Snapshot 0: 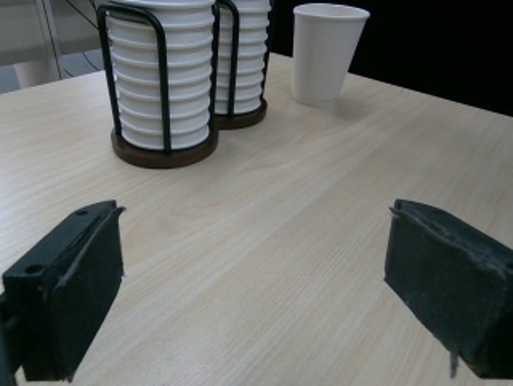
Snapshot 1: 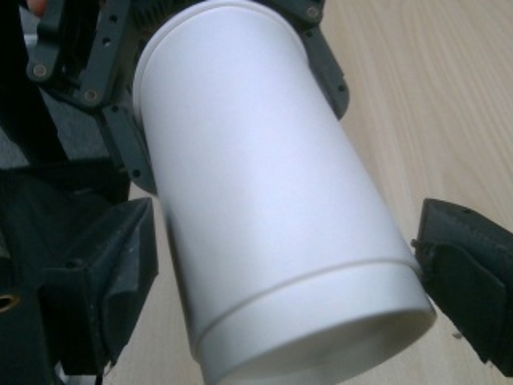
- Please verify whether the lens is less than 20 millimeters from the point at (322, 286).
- no
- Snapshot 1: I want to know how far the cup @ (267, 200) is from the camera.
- 71 millimeters
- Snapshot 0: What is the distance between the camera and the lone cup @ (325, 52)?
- 376 millimeters
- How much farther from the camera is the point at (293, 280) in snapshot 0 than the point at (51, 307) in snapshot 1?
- 156 millimeters
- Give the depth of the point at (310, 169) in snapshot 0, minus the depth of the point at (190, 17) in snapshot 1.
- 192 millimeters
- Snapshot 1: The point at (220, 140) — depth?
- 81 millimeters
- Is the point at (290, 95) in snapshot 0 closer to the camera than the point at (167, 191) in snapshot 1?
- no
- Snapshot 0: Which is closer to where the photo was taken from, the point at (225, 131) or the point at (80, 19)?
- the point at (225, 131)
